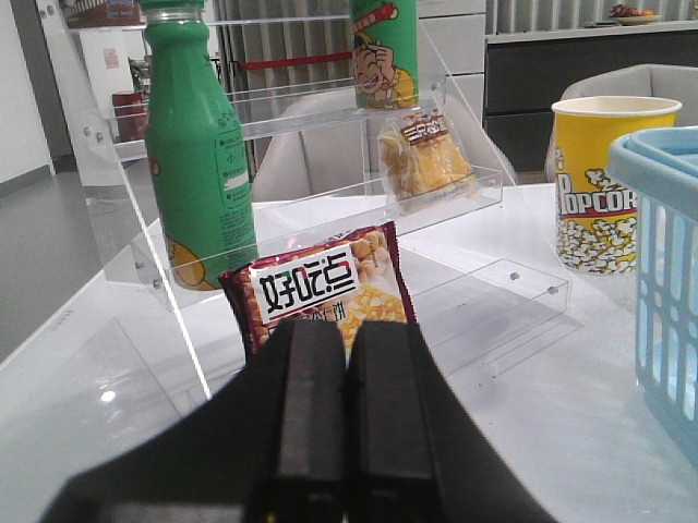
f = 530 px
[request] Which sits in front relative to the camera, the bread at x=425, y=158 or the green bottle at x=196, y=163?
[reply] green bottle
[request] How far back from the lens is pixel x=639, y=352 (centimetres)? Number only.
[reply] 38.8
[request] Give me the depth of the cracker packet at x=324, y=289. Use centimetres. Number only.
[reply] 37.4
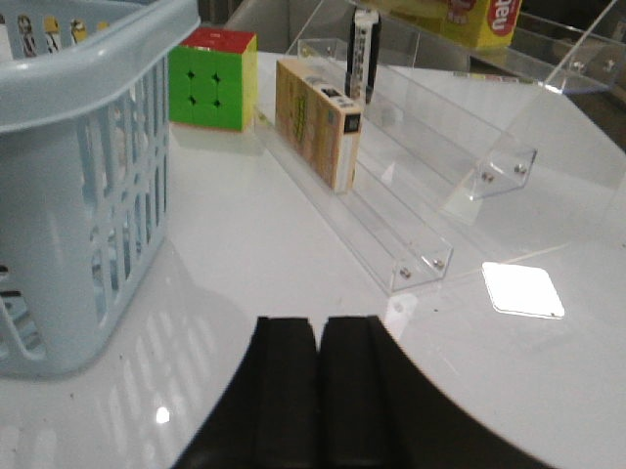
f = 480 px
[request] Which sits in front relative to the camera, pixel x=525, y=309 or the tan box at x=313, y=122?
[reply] pixel x=525, y=309
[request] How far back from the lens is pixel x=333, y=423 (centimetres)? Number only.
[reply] 7.8
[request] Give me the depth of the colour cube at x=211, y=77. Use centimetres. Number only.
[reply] 54.3
